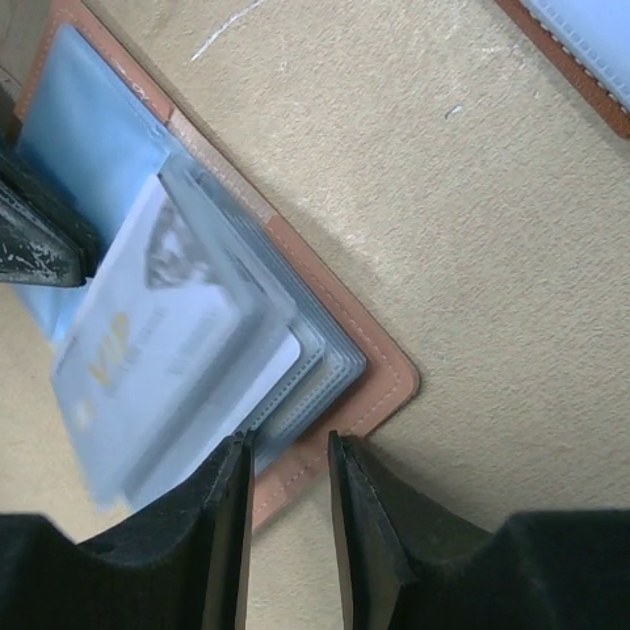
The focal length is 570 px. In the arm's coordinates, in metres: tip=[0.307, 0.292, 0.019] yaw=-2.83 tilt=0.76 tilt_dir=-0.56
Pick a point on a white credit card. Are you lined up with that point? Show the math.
White credit card: at (159, 315)
Spot straight below the gripper: (295, 423)
Gap right in the image ≈ -0.039 m
Gap up in the image ≈ 0.025 m
Image right, in the arm's axes = (cos(yaw), sin(yaw)) = (cos(-2.83), sin(-2.83)) = (-0.952, -0.307)
Image up, in the arm's axes = (-sin(yaw), cos(yaw)) = (0.307, -0.952)
Move = gap right × image right + gap up × image up = -0.039 × (-0.952, -0.307) + 0.025 × (0.307, -0.952) = (0.045, -0.012) m
New position = tip + move = (0.307, 0.292) + (0.045, -0.012) = (0.352, 0.280) m
Length of the move = √(0.045² + (-0.012)²) = 0.047 m
Lined up (within 0.02 m)? 0.047 ≥ 0.02, so no
